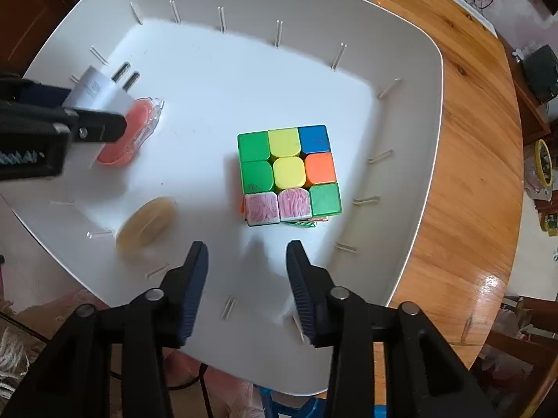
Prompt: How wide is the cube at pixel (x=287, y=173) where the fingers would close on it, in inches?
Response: around 0.7 in

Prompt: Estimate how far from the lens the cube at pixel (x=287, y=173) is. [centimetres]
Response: around 13.2 cm

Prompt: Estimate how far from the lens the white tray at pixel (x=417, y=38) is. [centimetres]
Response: around 11.6 cm

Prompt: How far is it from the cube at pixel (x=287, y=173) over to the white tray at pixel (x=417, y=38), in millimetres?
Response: around 140 mm

